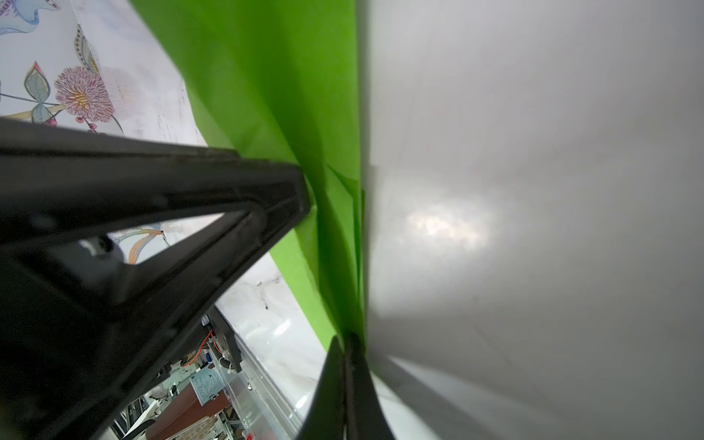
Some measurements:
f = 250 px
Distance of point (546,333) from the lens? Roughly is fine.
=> 0.04 m.
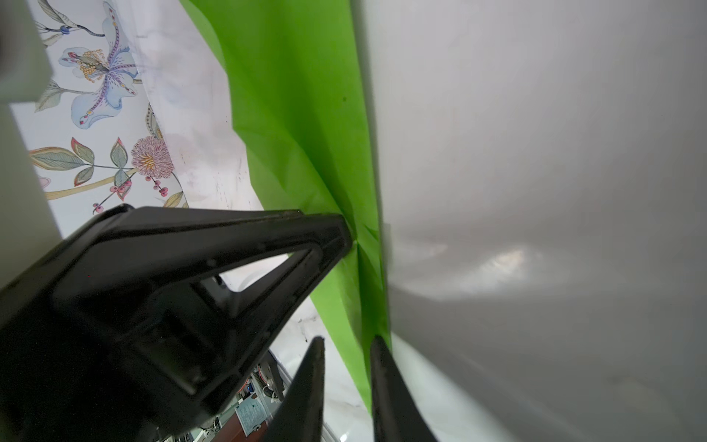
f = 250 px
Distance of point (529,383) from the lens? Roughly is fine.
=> 0.06 m.
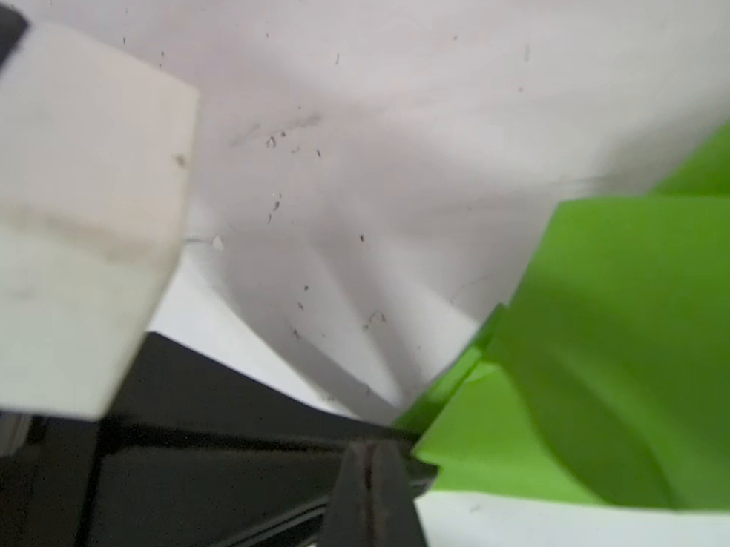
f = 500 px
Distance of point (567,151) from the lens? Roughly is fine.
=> 0.09 m.
